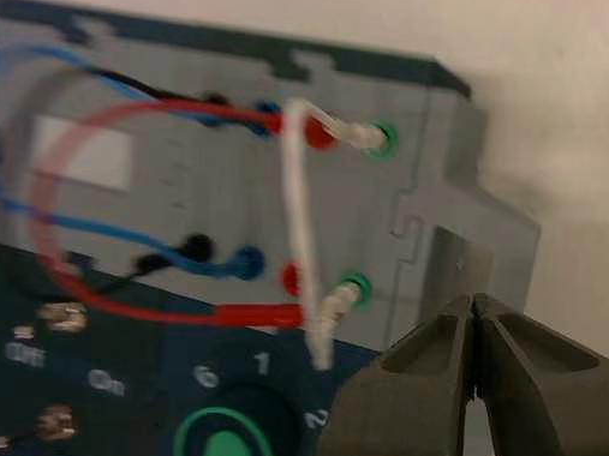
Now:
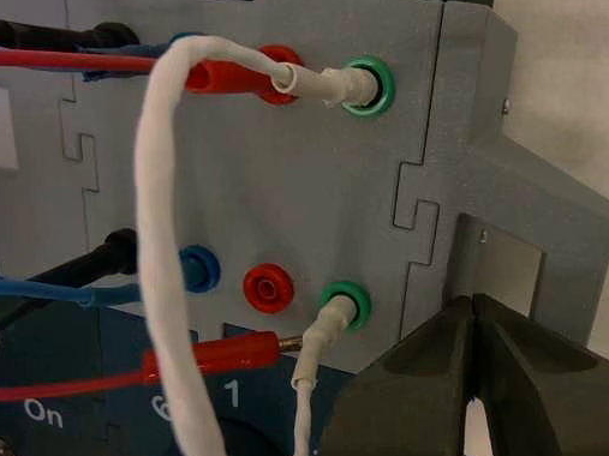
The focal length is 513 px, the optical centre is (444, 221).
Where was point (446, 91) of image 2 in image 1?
[429, 143]
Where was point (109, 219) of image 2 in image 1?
[186, 226]
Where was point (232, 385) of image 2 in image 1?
[261, 356]
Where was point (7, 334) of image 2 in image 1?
[94, 311]
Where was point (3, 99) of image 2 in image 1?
[126, 141]
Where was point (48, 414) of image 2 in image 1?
[111, 383]
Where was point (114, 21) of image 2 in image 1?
[215, 91]
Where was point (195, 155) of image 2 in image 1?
[257, 181]
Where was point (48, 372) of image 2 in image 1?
[117, 348]
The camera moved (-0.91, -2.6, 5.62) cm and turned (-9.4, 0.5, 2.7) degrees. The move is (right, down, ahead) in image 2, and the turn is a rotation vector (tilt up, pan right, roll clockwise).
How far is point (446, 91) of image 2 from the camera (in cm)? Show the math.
In image 1: (429, 143)
Lens distortion: small
With the camera's turn undone = (429, 143) rotated by (9.4, -0.5, -2.7) degrees = (418, 55)
Parallax in y = 55 - 91 = -36 px
Pixels from centre = 55 - 221 = -166 px
Depth = (focal length * move down - pixels from centre * move ahead) / parallax = (513 * (-2.6) - (-166) * 5.62) / (-36) = (-1333.8 - (-932.92)) / (-36) = -400.88 / (-36) = 11.1 cm
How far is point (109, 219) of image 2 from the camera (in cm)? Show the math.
In image 1: (186, 226)
Lens distortion: small
With the camera's turn undone = (186, 226) rotated by (9.4, -0.5, -2.7) degrees = (176, 154)
Parallax in x = 176 - 109 = 67 px
Pixels from centre = 176 - 444 = -268 px
Depth = (focal length * move right - pixels from centre * move ahead) / parallax = (513 * (-0.91) - (-268) * 5.62) / 67 = (-466.83 - (-1506.16)) / 67 = 1039.33 / 67 = 15.5 cm
